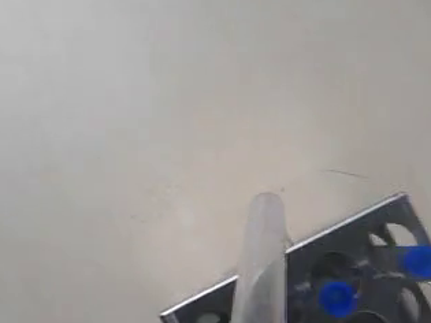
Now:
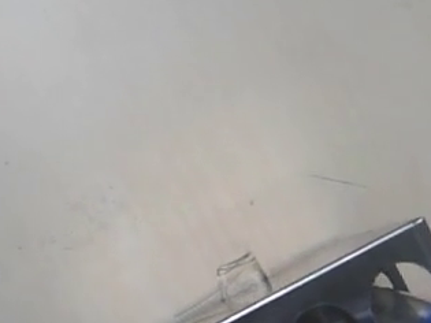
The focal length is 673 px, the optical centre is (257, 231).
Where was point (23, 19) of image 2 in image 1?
[109, 49]
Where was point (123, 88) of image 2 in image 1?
[184, 101]
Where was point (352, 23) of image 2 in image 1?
[359, 51]
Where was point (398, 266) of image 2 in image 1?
[388, 226]
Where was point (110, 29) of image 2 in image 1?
[173, 56]
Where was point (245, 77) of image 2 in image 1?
[276, 92]
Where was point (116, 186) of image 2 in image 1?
[178, 175]
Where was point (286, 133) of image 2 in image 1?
[307, 135]
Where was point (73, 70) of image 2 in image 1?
[146, 87]
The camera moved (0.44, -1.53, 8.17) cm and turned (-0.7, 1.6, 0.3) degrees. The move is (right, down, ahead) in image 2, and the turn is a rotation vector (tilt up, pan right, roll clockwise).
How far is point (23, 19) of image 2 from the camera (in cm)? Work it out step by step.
Match in image 1: (109, 49)
Lens distortion: small
Without the rotation = (109, 49) rotated by (0.7, -1.6, -0.3) degrees = (88, 40)
Parallax in x = 88 - 23 = 65 px
Pixels from centre = 88 - 257 = -169 px
Depth = (focal length * move right - pixels from centre * move ahead) / parallax = (673 * 0.44 - (-169) * 8.17) / 65 = (296.12 - (-1380.73)) / 65 = 1676.85 / 65 = 25.8 cm
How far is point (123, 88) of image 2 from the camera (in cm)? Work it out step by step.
Match in image 1: (184, 101)
Lens distortion: small
Without the rotation = (184, 101) rotated by (0.7, -1.6, -0.3) degrees = (164, 92)
Parallax in x = 164 - 123 = 41 px
Pixels from centre = 164 - 257 = -93 px
Depth = (focal length * move right - pixels from centre * move ahead) / parallax = (673 * 0.44 - (-93) * 8.17) / 41 = (296.12 - (-759.81)) / 41 = 1055.93 / 41 = 25.8 cm
